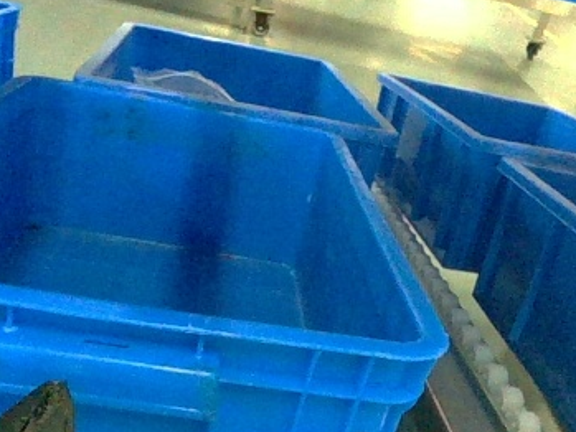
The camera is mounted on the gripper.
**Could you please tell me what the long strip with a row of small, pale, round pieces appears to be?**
It appears to be a track of small rollers.

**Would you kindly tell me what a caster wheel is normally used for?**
It lets furniture or equipment roll easily across a floor.

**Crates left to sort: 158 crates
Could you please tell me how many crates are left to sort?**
158 crates

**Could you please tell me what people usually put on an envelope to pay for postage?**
A postage stamp

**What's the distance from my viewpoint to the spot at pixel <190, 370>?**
28.5 cm

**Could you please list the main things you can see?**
Plastic crates, a roller track, caster wheels, a floor

